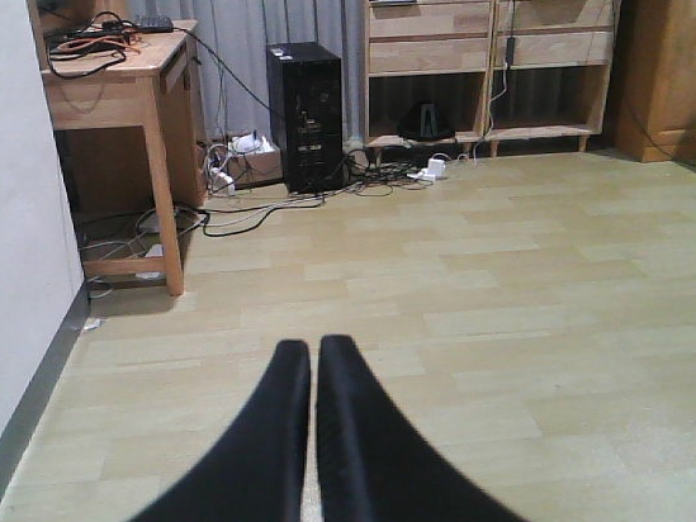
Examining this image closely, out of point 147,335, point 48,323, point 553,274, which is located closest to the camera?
point 48,323

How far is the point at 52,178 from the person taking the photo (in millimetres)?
1630

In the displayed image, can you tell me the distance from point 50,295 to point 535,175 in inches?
85.47

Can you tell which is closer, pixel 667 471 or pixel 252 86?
pixel 667 471

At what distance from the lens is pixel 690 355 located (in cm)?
169.0

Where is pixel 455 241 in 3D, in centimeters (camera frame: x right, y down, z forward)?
(39.3, -7.2, 232.0)

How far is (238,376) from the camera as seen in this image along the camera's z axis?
1.610 m

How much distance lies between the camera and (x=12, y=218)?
136.7 centimetres

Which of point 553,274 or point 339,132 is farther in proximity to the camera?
point 339,132

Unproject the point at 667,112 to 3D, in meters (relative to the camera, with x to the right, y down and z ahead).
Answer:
(1.472, -0.692, 2.973)

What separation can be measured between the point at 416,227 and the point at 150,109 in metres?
1.130

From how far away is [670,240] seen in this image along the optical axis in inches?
90.86

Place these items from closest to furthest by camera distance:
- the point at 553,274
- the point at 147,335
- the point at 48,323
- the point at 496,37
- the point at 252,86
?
the point at 48,323 < the point at 147,335 < the point at 553,274 < the point at 496,37 < the point at 252,86

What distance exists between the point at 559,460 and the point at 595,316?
62.1 centimetres

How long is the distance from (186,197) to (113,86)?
95.5 cm

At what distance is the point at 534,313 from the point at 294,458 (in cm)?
188.4

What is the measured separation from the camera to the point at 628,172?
294.7 cm

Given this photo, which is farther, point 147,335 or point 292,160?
point 292,160

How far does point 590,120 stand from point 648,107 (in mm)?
312

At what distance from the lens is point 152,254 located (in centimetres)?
218.8

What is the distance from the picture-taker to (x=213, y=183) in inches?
110.18

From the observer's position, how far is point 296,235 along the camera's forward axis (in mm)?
2383

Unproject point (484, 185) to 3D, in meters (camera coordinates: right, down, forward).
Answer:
(0.612, -0.339, 2.842)
